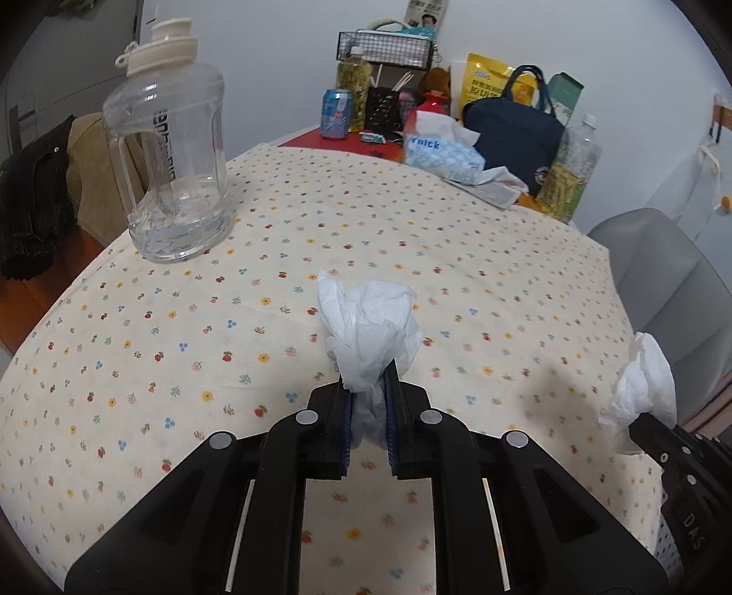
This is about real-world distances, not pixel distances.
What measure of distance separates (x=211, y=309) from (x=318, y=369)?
99 mm

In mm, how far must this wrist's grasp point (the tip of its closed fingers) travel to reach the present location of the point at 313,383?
56

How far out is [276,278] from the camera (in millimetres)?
230

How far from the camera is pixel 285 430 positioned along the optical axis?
0.231ft

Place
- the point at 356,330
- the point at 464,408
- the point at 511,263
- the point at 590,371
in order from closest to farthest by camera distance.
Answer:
the point at 356,330 → the point at 464,408 → the point at 590,371 → the point at 511,263

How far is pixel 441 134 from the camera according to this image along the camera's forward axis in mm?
424

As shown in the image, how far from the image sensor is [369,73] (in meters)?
0.54

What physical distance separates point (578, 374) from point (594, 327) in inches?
3.60

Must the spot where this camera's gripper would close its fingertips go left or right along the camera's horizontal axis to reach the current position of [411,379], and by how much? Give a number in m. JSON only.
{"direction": "right", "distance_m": 0.031}

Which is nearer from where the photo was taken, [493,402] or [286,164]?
[493,402]

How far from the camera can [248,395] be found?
156mm

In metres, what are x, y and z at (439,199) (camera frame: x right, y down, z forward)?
(0.107, -0.135, 0.384)

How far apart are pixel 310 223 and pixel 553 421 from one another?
0.30m

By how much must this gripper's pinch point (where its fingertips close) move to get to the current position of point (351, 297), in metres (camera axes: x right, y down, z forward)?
(-0.006, -0.033, 0.000)

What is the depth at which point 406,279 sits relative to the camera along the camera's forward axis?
0.828ft

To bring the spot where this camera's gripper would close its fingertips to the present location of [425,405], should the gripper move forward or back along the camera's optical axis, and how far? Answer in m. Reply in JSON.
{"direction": "back", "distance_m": 0.044}

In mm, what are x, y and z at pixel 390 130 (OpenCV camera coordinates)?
(68, -436, 663)

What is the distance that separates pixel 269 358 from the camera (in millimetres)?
178

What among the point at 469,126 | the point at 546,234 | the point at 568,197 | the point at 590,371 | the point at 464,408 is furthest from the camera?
the point at 469,126

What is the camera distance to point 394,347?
0.11 m

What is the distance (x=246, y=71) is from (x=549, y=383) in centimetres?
119.8

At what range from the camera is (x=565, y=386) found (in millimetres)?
188

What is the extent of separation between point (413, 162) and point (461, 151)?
9.0 centimetres

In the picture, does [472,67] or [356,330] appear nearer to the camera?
[356,330]

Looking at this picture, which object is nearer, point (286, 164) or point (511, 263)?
point (511, 263)

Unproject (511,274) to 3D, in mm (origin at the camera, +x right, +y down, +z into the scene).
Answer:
(164, -21, 286)

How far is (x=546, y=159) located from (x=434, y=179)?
0.916 feet
